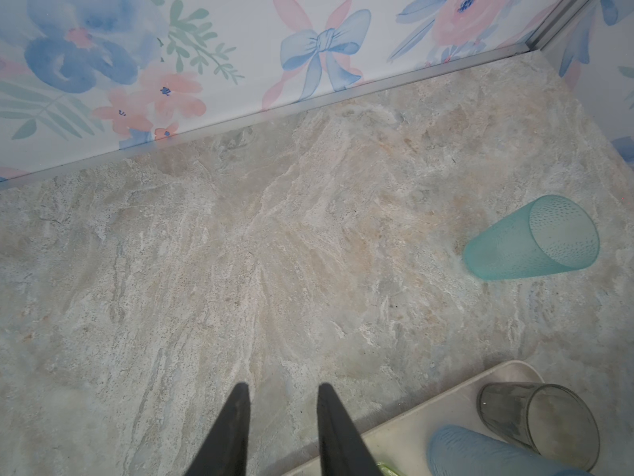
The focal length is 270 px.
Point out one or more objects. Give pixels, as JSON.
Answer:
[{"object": "short smoky glass", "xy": [537, 415]}, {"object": "blue glass", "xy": [487, 453]}]

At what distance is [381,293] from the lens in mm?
383

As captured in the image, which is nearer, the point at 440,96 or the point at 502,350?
the point at 502,350

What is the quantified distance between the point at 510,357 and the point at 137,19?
0.599 meters

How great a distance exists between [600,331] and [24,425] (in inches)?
29.54

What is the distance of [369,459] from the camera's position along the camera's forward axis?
63 mm

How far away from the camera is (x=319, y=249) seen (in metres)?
0.385

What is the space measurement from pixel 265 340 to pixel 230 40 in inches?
14.33

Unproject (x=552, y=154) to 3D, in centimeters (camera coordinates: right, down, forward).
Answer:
(40.9, -13.7, 52.5)

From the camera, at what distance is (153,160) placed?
14.78 inches

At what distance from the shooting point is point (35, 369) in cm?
27.1

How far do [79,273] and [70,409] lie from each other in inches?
5.80

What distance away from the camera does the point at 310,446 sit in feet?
1.009

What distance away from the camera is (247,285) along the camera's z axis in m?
0.349

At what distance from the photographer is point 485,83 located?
0.553 metres

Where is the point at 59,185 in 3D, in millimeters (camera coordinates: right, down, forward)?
(-364, -69, 337)

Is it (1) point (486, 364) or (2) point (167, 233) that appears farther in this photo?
(1) point (486, 364)

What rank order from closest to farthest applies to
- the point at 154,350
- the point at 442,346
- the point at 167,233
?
the point at 154,350 < the point at 167,233 < the point at 442,346
